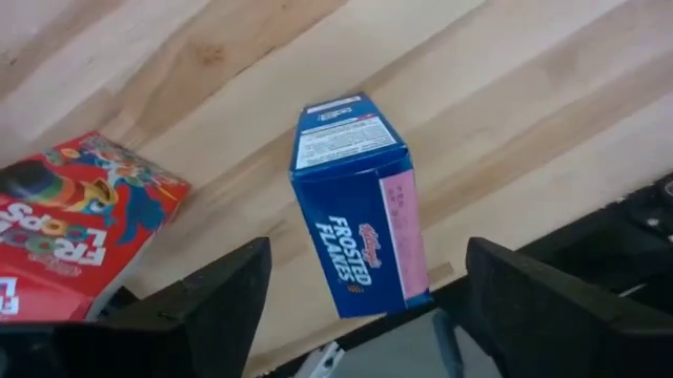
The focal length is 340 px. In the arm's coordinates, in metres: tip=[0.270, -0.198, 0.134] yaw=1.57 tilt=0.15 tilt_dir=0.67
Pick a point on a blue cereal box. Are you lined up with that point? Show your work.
Blue cereal box: pixel (351, 168)
Going straight down, the gripper lands at: (363, 226)
Error right in the picture: about -0.005 m
Error up in the picture: about 0.022 m
Picture right, in the arm's axes = (cos(yaw), sin(yaw)) = (cos(1.57), sin(1.57)) = (0.001, 1.000)
Picture up, in the arm's axes = (-sin(yaw), cos(yaw)) = (-1.000, 0.001)
Move = error right * picture right + error up * picture up = -0.005 * (0.001, 1.000) + 0.022 * (-1.000, 0.001) = (-0.022, -0.005) m
Goal = tip + move = (0.270, -0.198) + (-0.022, -0.005) = (0.248, -0.203) m
Length of the move = sqrt((-0.022)^2 + (-0.005)^2) = 0.023 m
Lined up (within 0.02 m)? 0.023 >= 0.02, so no
